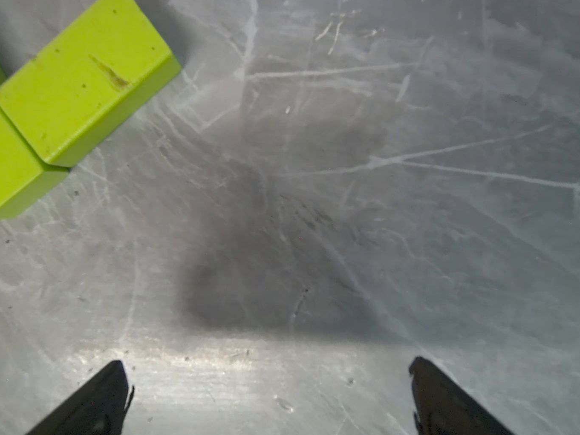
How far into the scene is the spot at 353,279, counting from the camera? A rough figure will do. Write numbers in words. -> thirteen centimetres
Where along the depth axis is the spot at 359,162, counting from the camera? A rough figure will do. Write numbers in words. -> thirteen centimetres
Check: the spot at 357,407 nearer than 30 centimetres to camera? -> yes
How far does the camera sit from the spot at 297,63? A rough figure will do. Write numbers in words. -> twelve centimetres
